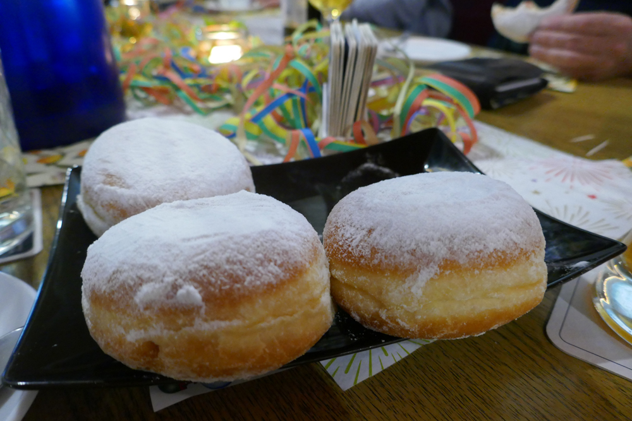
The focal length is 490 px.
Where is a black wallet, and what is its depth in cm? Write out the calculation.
Position in the image: (495, 79)
Opposite edges: (428, 67), (546, 86)
Size in the image = sqrt((546 - 428)^2 + (86 - 67)^2) = 120 px
Real size: about 13.3 cm
Depth = focal length * real size / size in the image = 490 * 13.3 / 120 = 54.3 cm
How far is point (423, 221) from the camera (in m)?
0.23
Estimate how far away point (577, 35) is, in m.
0.64
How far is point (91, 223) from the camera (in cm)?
29.6
